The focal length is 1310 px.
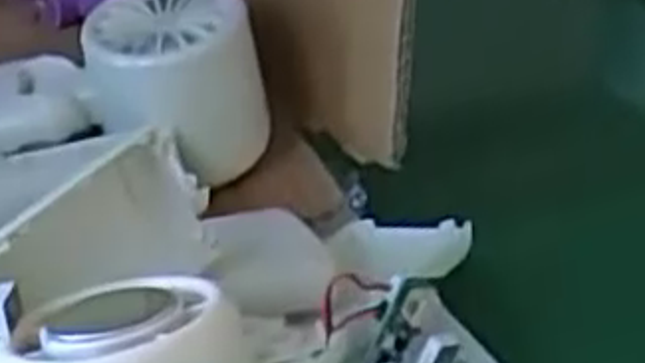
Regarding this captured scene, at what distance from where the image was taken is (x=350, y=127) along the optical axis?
47.8 cm

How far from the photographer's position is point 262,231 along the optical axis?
382 millimetres

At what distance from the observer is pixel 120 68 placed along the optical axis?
0.403 metres

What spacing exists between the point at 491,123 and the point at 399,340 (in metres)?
0.402

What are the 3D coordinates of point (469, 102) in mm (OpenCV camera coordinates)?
(81, -44, 733)

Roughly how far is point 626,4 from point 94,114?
1.023 feet

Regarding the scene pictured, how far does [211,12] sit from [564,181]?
34.2 cm

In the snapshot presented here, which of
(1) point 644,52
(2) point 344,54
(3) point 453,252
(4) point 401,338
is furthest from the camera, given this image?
(1) point 644,52

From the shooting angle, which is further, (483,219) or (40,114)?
(483,219)

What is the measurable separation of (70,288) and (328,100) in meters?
0.175

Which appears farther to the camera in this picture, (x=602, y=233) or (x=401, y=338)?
(x=602, y=233)

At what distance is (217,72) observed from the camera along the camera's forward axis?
0.420 metres

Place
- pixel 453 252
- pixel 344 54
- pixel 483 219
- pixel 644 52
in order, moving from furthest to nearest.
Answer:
pixel 483 219, pixel 644 52, pixel 344 54, pixel 453 252

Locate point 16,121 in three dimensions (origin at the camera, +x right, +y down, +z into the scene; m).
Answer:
(-0.099, -0.019, 0.417)

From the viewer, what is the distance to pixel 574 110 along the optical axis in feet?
2.271

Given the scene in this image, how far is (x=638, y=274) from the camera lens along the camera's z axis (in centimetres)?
73.3

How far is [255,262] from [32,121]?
9.9 cm

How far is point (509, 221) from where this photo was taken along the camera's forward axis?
0.730 meters

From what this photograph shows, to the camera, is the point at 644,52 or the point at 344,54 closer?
the point at 344,54

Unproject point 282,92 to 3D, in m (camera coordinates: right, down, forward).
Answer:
(-0.015, -0.033, 0.485)

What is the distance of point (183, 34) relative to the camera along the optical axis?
1.345ft

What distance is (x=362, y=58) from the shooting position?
1.476 feet

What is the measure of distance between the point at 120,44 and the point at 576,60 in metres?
0.336
